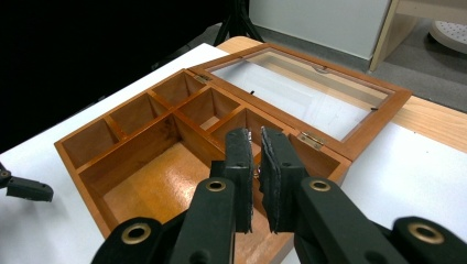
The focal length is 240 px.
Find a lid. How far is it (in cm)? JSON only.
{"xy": [336, 103], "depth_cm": 33.2}
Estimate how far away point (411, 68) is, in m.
1.331
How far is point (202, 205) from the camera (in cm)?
6.2
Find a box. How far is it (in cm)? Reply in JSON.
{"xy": [138, 155], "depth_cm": 28.6}
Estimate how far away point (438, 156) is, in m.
0.263
